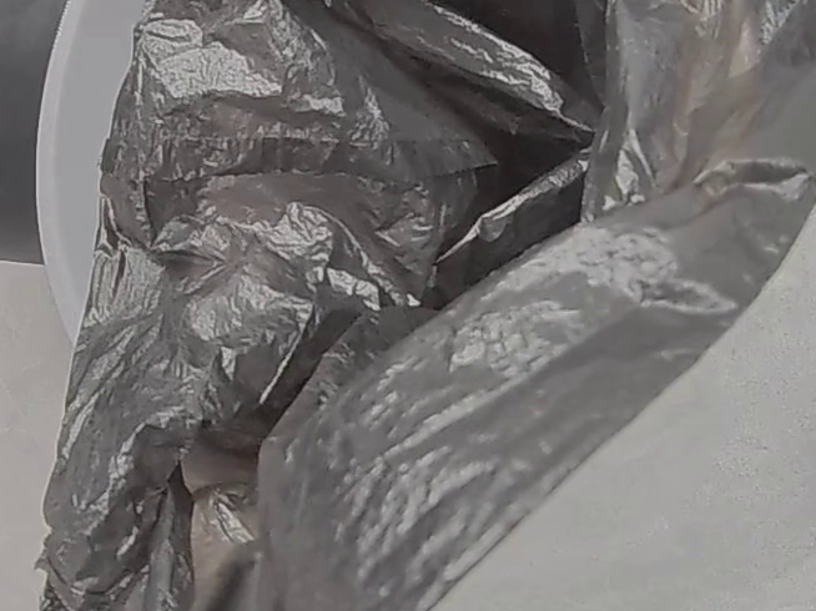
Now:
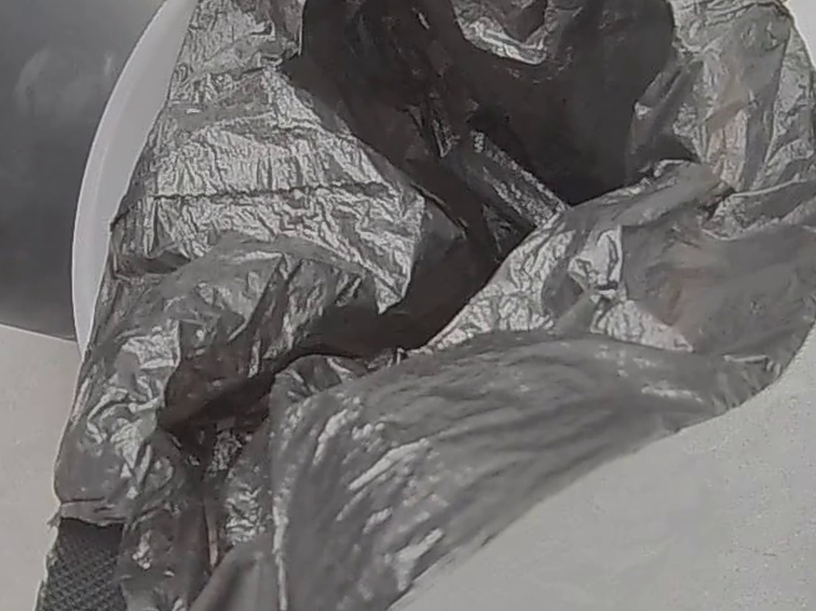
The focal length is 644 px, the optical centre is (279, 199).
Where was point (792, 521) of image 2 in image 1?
[787, 415]
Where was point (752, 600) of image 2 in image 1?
[748, 493]
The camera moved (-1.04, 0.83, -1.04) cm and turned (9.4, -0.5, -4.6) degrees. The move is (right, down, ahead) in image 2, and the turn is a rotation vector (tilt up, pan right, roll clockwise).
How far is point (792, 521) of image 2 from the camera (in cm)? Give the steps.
In image 1: (787, 415)
Lens distortion: too large to triangulate
Depth by eye ≈ 24.2 cm
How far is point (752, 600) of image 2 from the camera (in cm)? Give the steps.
In image 1: (748, 493)
Lens distortion: too large to triangulate
Depth by eye ≈ 24.0 cm
